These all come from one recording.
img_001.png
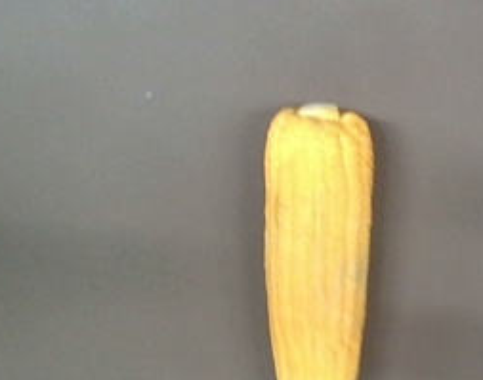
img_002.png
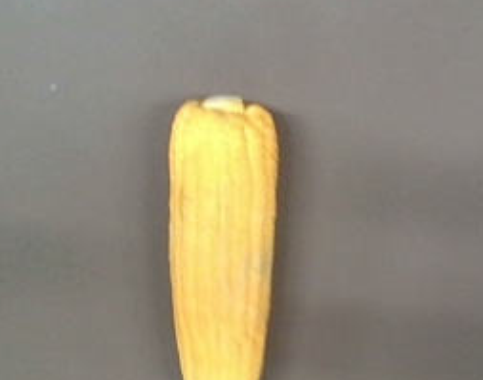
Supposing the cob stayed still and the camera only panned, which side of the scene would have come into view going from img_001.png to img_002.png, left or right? right
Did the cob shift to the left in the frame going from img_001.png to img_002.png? yes
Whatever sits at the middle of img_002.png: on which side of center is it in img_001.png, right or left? right
